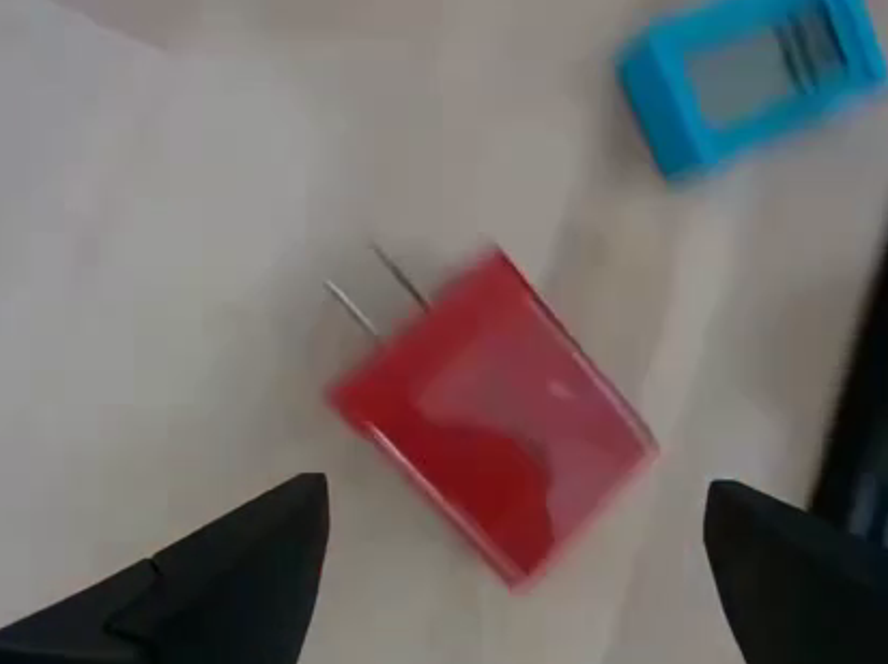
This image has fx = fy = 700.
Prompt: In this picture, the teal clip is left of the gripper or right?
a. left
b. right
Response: b

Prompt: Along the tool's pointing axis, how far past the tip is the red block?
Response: 0.03 metres.

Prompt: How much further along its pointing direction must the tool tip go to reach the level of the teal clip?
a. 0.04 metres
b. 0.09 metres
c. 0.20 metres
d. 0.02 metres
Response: b

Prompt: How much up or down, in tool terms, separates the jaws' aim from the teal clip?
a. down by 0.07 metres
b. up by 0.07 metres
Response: b

